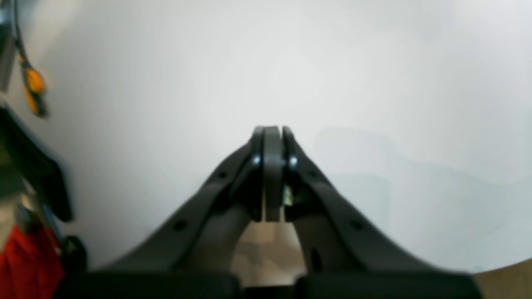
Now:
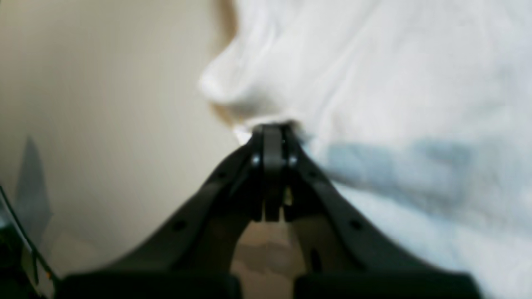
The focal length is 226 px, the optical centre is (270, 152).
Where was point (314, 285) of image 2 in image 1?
on the gripper
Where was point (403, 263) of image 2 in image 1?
on the gripper
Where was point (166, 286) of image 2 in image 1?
on the gripper
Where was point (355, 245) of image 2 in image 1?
on the gripper
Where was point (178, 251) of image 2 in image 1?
on the gripper
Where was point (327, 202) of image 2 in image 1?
on the gripper
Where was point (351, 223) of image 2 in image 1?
on the gripper
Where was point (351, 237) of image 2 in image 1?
on the gripper
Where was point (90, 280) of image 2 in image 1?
on the gripper
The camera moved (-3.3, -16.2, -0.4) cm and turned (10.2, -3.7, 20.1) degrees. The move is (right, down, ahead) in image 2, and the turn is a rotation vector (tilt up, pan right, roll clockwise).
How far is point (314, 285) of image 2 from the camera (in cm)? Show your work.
In image 1: it moves with the camera, so can't triangulate
Depth by eye ≈ 3.9 cm
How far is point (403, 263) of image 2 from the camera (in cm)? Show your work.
In image 1: it moves with the camera, so can't triangulate
Depth by eye ≈ 5.2 cm
